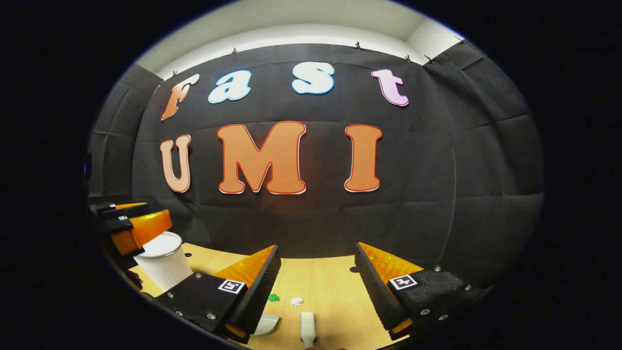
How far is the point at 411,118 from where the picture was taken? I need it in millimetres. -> 520 mm
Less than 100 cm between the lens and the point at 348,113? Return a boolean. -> True
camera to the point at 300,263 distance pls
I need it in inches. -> 22.8 in
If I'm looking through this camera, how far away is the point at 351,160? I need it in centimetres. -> 52.7 cm
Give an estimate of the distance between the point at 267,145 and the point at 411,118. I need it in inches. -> 23.7 in
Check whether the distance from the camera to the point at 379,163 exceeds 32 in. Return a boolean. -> False
